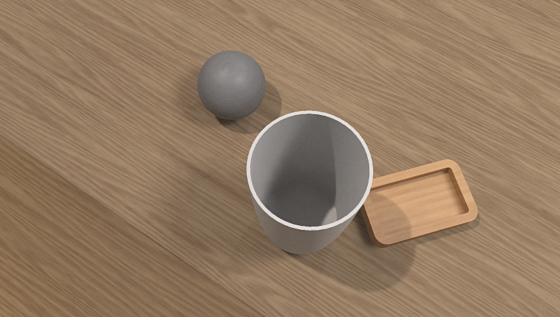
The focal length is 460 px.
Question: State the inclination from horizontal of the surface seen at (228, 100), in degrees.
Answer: 52

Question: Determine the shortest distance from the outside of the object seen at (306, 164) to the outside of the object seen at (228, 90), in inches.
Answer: 2.8

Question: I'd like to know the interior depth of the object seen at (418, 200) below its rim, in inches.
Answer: 0.5

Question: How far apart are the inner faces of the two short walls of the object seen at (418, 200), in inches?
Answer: 3.5

